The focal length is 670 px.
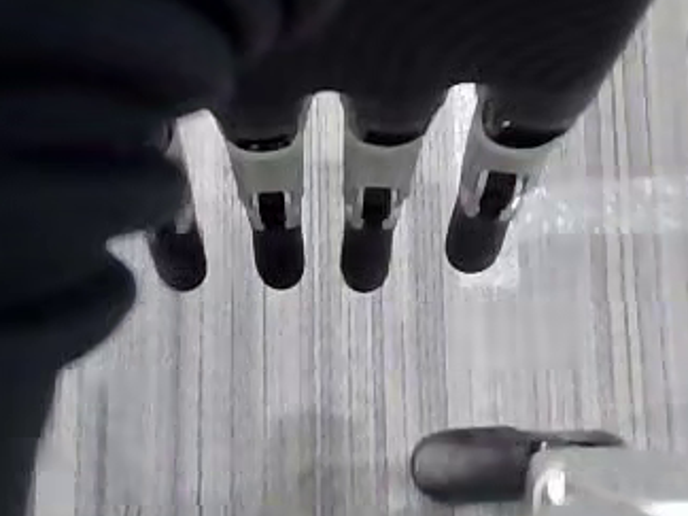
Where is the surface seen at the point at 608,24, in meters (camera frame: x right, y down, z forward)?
(0.035, -0.030, 0.100)

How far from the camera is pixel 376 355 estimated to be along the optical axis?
2.006 feet

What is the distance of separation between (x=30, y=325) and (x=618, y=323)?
62.0cm

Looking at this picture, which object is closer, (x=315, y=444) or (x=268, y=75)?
(x=268, y=75)

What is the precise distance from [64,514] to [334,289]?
0.32 metres

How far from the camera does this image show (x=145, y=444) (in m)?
0.58

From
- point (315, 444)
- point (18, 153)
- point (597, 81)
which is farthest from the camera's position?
point (315, 444)

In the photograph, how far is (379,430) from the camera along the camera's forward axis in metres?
0.60

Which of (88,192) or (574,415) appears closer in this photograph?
(88,192)

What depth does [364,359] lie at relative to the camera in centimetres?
61.0

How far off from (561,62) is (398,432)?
1.725ft

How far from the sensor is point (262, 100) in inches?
4.17

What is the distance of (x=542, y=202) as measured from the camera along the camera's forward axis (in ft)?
2.11

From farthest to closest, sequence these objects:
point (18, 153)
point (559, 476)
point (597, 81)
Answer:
point (559, 476) > point (597, 81) > point (18, 153)

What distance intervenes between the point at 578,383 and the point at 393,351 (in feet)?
0.54

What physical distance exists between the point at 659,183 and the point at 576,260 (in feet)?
0.33

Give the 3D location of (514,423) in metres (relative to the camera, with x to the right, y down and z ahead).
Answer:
(0.152, 0.148, 0.603)

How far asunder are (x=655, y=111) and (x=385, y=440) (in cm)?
38.4

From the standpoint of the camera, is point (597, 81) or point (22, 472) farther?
point (597, 81)

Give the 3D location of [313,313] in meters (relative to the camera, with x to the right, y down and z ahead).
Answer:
(-0.029, 0.051, 0.618)

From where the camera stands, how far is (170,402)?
0.59m

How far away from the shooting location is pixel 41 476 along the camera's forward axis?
1.869 feet

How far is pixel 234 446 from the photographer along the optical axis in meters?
0.59
